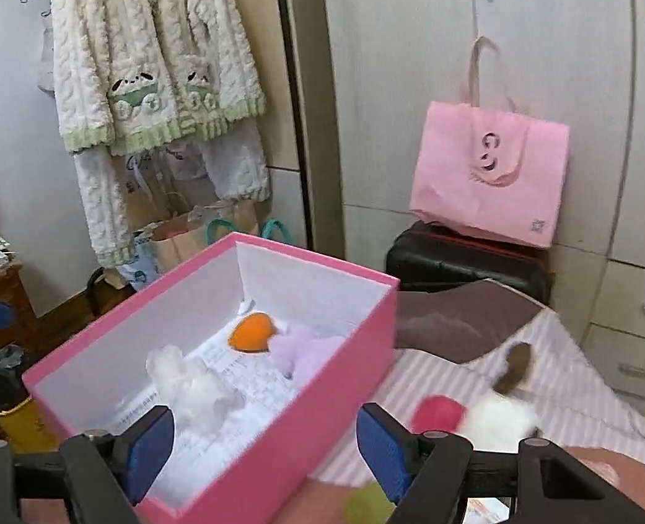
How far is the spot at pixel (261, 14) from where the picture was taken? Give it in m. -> 1.162 m
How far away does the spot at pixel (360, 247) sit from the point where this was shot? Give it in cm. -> 127.4 cm
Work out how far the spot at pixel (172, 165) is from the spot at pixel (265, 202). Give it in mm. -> 381 mm
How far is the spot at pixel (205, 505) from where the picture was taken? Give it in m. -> 0.240 m
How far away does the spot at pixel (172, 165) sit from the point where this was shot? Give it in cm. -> 155.6 cm
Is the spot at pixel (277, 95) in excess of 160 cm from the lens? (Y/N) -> N
